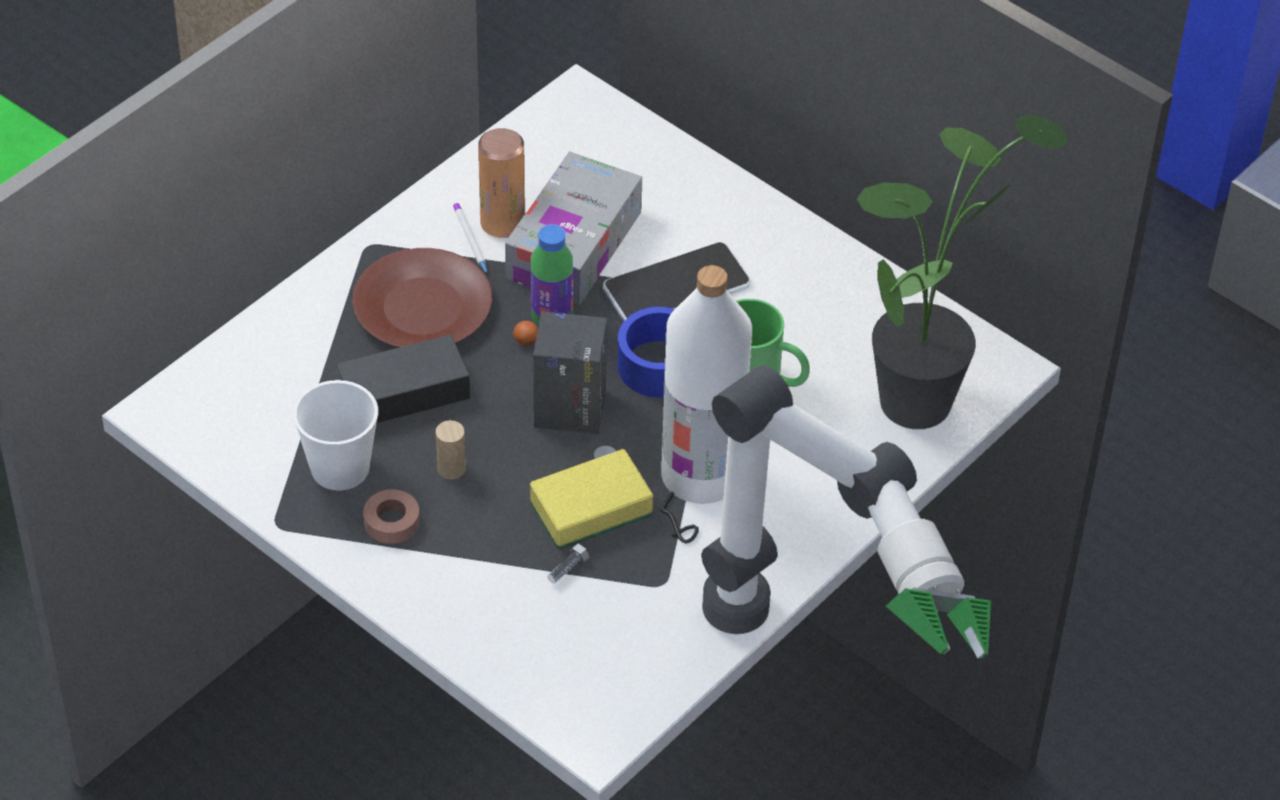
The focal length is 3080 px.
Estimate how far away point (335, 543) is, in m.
3.280
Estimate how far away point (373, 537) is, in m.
3.283
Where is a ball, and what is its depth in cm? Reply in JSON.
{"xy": [525, 333], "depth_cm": 345.1}
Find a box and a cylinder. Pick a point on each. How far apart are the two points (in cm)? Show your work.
Box: at (410, 377), depth ≈ 338.3 cm
Cylinder: at (450, 449), depth ≈ 330.3 cm
Offset in the image plane ≈ 9.2 cm
Depth offset = 338.3 − 330.3 = 8.0 cm
Distance = √(offset in the image plane² + depth offset²) = √(9.2² + 8.0²) = 12.2 cm
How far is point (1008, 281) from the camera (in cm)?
360.0
